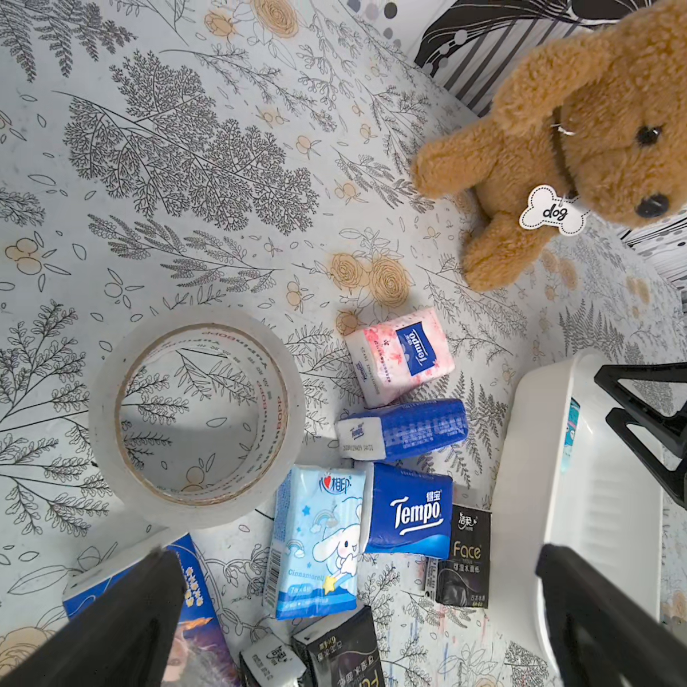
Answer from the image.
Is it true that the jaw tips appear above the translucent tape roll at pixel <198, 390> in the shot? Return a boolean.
False.

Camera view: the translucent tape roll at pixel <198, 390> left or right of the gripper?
Left for the translucent tape roll at pixel <198, 390>.

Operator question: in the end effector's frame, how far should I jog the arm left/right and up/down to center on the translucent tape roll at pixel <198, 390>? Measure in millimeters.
Go 89 millimeters left and 35 millimeters down.

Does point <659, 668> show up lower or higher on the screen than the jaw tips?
In the photo, point <659, 668> appears lower than the jaw tips.

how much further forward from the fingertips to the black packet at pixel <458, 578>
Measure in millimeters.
111 millimeters ahead.

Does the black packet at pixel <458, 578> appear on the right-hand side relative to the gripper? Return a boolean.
True

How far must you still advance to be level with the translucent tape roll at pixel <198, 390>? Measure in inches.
Something like 5.0 inches.

